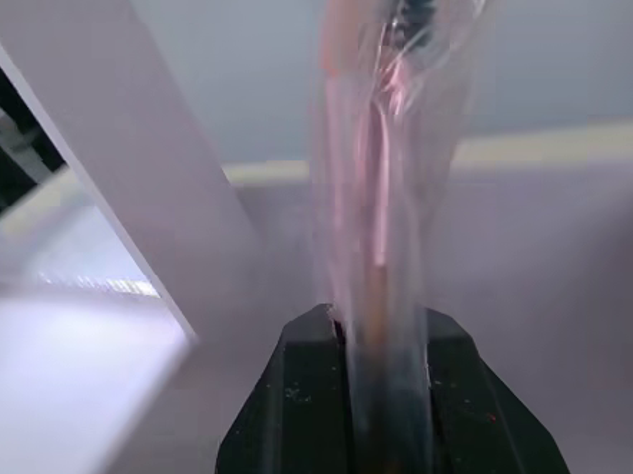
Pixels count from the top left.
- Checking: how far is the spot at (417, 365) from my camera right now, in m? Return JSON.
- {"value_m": 0.069}
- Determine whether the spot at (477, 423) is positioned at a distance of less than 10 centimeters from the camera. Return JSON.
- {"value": true}
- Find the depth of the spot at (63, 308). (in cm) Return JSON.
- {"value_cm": 20.4}
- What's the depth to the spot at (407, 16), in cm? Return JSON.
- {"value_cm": 7.8}
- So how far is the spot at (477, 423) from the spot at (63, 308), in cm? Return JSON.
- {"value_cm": 18.0}
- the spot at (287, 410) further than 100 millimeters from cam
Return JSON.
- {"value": false}
